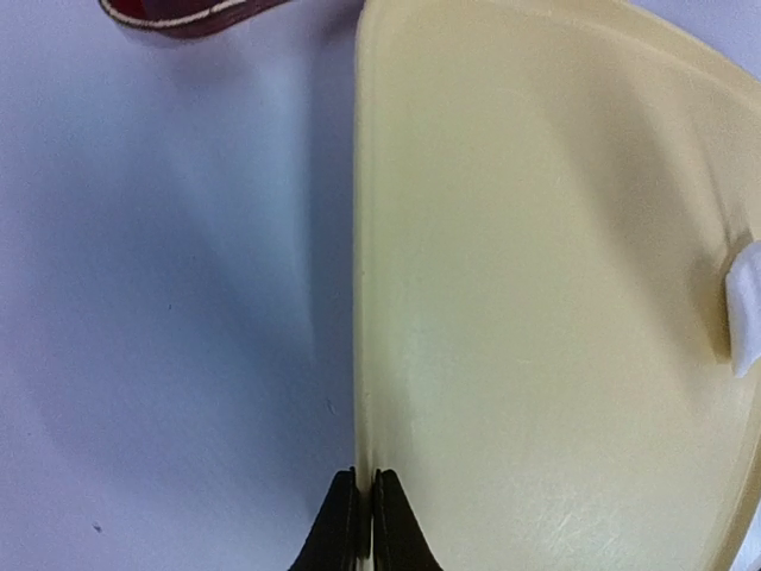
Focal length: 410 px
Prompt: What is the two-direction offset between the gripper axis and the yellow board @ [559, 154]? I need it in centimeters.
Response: Move the gripper 5.9 centimeters to the right and 7.3 centimeters up.

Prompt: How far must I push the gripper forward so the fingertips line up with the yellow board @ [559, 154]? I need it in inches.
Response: Close to 2.3 inches.

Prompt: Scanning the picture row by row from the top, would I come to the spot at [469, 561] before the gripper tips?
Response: No.

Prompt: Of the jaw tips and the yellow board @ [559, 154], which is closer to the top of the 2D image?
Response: The yellow board @ [559, 154] is nearer the top of the 2D image than the jaw tips.

